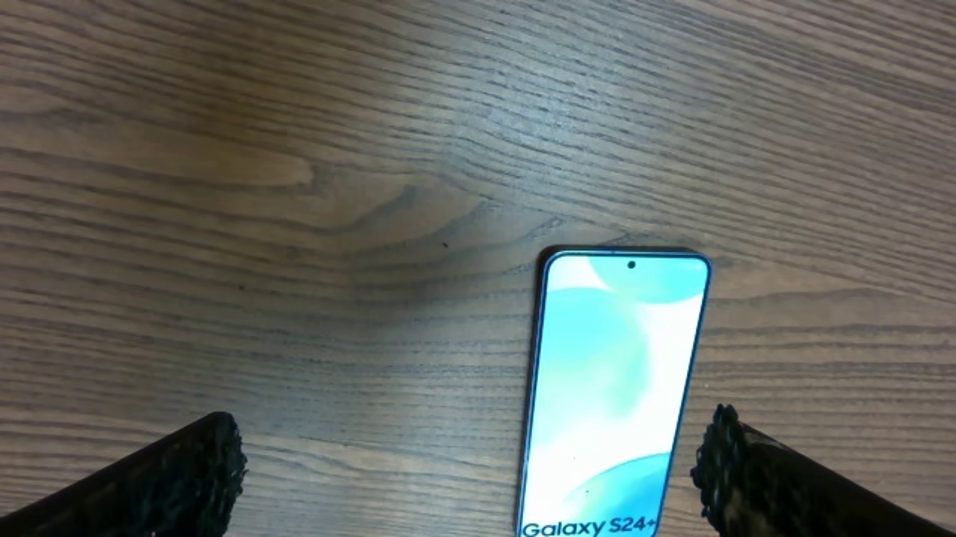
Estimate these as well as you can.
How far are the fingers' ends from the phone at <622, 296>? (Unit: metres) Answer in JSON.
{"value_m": 0.130}
